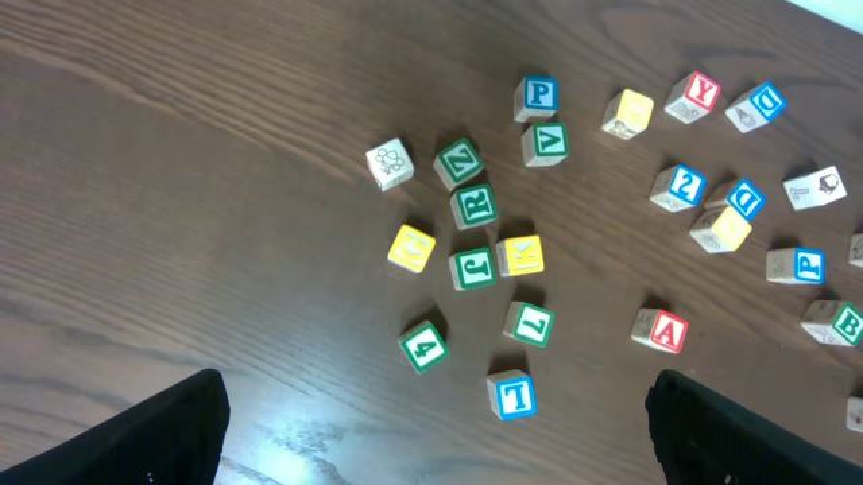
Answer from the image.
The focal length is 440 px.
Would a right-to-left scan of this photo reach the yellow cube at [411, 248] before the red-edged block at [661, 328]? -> no
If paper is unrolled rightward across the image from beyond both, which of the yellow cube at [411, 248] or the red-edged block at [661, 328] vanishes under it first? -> the yellow cube
